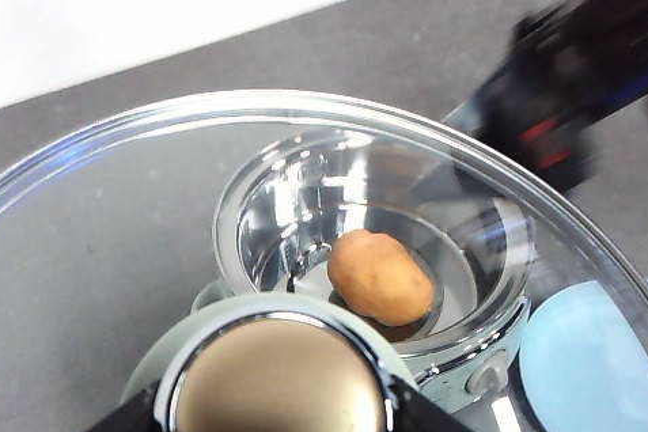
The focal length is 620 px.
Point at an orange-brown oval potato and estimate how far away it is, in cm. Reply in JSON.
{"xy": [372, 272], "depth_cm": 48.0}
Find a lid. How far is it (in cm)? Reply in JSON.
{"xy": [4, 338], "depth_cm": 59.1}
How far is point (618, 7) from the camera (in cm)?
31.5
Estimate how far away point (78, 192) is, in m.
0.703
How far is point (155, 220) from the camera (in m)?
0.663
